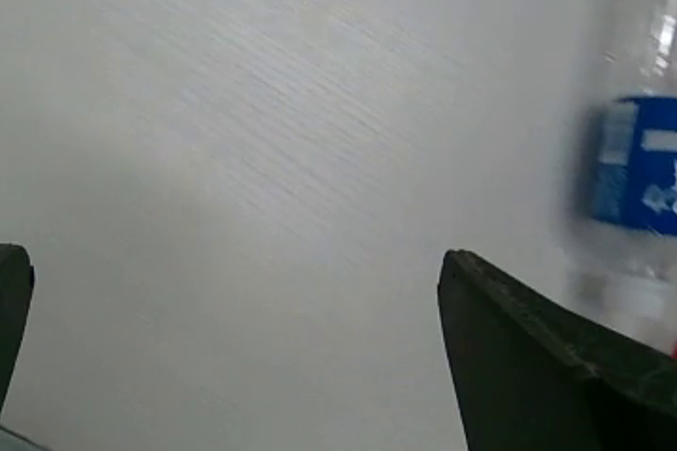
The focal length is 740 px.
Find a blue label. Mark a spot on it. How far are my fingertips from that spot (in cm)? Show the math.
Where the fingertips would meet: pixel (230, 264), depth ≈ 14.9 cm
Blue label: pixel (662, 168), depth ≈ 36.8 cm
Forward = object depth - fingertip depth = 36.8 - 14.9 = 21.9 cm
Right of the fingertips ≈ 20.8 cm
Down from the fingertips ≈ -2.3 cm
Distance = √(forward² + right² + down²) = √(21.9² + 20.8² + (-2.3)²) = 30.3 cm
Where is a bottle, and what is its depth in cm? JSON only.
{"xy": [676, 61], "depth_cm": 43.1}
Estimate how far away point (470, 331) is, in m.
0.128
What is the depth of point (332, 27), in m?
0.396
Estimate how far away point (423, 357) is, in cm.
40.8
